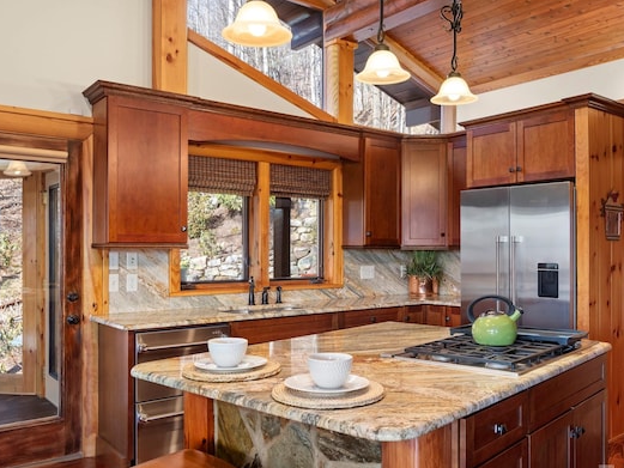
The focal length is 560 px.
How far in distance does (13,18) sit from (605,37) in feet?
14.0

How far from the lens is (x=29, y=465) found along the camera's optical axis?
138 inches

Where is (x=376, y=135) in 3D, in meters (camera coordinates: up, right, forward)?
(0.88, 0.58, 5.06)

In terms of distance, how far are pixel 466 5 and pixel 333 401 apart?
4.25m

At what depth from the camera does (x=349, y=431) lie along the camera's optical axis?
1338 millimetres

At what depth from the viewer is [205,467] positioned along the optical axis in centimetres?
176

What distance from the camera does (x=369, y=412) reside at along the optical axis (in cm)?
143

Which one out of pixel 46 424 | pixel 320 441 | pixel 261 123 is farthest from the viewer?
pixel 261 123

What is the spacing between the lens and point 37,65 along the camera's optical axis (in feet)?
12.1

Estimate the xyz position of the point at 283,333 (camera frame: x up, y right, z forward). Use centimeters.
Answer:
(-71, -20, 400)

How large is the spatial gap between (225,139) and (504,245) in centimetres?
218

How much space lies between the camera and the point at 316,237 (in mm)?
5180

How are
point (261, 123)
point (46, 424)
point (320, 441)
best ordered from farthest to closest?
1. point (261, 123)
2. point (46, 424)
3. point (320, 441)

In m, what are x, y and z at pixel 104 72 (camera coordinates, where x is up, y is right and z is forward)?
(1.11, -1.42, 3.95)

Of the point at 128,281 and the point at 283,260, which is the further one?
the point at 283,260

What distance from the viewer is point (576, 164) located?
374 centimetres

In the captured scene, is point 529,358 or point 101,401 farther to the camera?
point 101,401

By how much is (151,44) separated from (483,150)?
2.60 metres

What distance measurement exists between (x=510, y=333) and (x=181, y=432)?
7.24 feet

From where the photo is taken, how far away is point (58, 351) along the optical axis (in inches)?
146

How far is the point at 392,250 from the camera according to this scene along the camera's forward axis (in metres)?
5.56

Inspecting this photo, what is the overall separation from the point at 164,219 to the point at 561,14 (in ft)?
11.4
